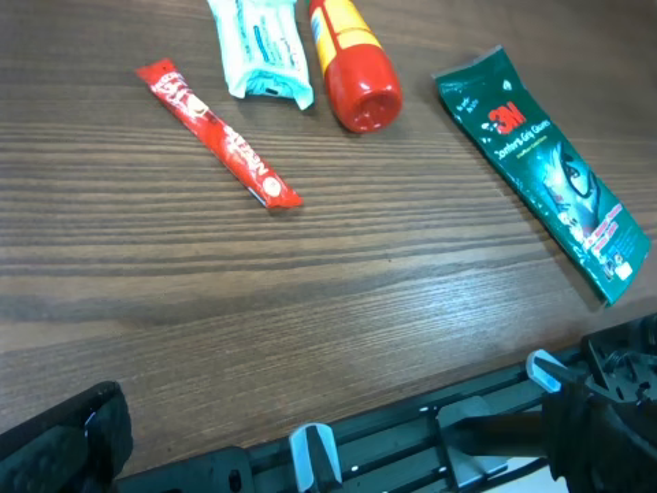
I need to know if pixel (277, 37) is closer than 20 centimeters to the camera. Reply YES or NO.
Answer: NO
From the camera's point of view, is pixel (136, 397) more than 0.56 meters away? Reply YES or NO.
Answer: NO
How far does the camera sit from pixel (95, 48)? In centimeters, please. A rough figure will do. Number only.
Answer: 34
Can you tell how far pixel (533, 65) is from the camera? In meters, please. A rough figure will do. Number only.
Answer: 0.56
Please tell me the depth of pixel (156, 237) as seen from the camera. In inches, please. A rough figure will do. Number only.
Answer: 12
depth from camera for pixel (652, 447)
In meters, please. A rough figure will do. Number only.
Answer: 0.06
